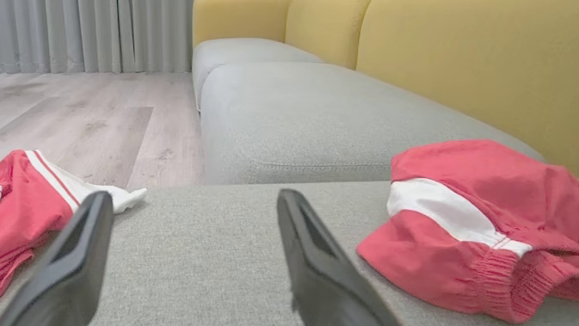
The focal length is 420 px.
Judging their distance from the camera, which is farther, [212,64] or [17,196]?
[212,64]

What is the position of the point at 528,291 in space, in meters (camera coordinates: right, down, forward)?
(0.148, 0.081, 0.297)

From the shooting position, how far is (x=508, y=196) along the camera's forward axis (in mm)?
346

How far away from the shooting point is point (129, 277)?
29.3cm

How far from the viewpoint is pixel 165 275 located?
0.300 m

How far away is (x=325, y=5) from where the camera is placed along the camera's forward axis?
210.7 centimetres

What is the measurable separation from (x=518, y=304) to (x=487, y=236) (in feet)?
0.148

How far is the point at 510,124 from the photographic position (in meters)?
0.971

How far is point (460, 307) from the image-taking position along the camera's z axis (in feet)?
0.970

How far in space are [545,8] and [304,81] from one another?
1.728 feet

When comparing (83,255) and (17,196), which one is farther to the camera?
(17,196)

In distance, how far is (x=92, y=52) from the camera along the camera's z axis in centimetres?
338.5

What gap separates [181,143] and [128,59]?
211.5 centimetres

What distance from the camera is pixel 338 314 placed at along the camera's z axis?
0.079 m

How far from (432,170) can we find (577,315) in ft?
0.430

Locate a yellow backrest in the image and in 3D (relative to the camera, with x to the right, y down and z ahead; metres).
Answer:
(546, 39), at (0.472, -0.230, 0.897)

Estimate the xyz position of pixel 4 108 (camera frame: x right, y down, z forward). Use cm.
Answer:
(-162.0, -31.9, 213.3)

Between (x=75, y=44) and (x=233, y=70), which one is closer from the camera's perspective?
(x=233, y=70)
